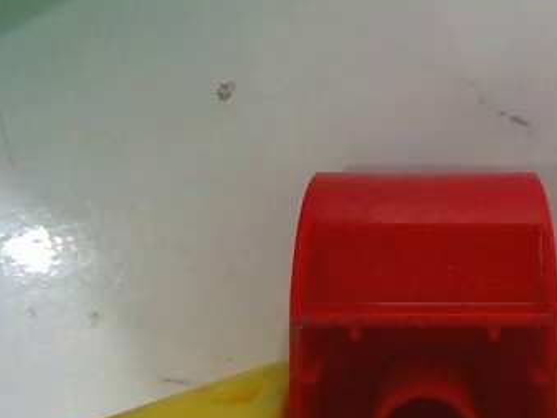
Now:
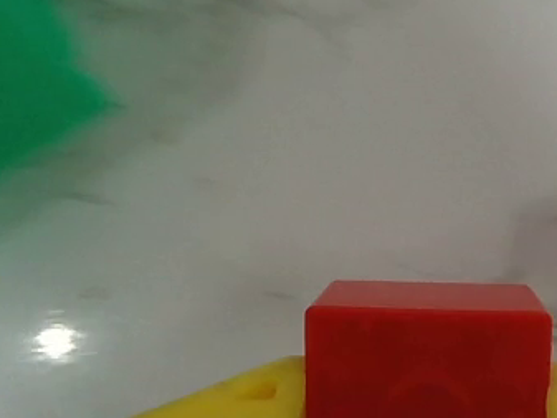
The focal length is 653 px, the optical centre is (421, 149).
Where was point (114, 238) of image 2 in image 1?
[264, 10]
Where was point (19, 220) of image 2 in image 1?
out of view
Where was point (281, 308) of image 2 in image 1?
[520, 138]
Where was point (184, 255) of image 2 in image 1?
[373, 45]
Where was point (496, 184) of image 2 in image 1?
out of view
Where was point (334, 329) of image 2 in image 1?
moved
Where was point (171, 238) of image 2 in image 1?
[353, 17]
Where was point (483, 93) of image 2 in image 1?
out of view
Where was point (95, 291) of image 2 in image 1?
[227, 88]
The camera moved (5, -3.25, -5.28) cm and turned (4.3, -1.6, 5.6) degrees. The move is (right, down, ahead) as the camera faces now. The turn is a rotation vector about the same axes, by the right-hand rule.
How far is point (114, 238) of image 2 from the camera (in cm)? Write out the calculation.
Match in image 1: (264, 10)
Lens distortion: small
With the camera's turn undone = (264, 10) rotated by (-4.3, 1.6, -5.6) degrees = (275, 76)
Disparity in y = 76 - 238 = -162 px
Pixels from centre = 76 - 149 = -73 px
Depth = (focal length * move down - pixels from centre * move ahead) / disparity = (653 * (-3.25) - (-73) * (-5.28)) / (-162) = (-2122.25 - 385.44) / (-162) = -2507.69 / (-162) = 15.5 cm
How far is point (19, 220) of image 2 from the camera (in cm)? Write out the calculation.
Match in image 1: out of view, so can't triangulate
Estimated depth: about 15.5 cm
